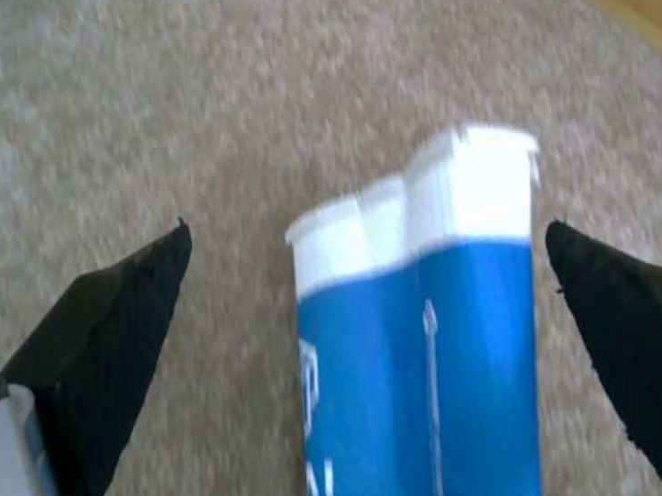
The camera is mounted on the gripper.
Q: Please tell me the depth of the carton at <425, 348> as seen from the camera.
A. 235mm
B. 114mm
A: B
Q: Say the depth of pixel <374, 168>.
A. 112mm
B. 204mm
C. 62mm
A: B
Q: i need the depth for pixel <276, 24>
A. 496mm
B. 239mm
A: B
Q: Tell me the distance between the carton at <425, 348> and pixel <55, 389>.
A. 58mm
B. 82mm
A: B
Q: How far does pixel <369, 383> lie from the point of view of this shot?
A. 257mm
B. 123mm
C. 59mm
D. 28mm
A: B
Q: Determine the additional camera distance of pixel <606, 12> over pixel <55, 389>.
A. 239mm
B. 442mm
C. 129mm
D. 819mm
A: A
Q: Checking: how far is pixel <575, 467> from my camera right now?
A. 159mm
B. 46mm
C. 86mm
A: A
Q: From the camera, how far is pixel <548, 414>?
A. 166mm
B. 80mm
A: A
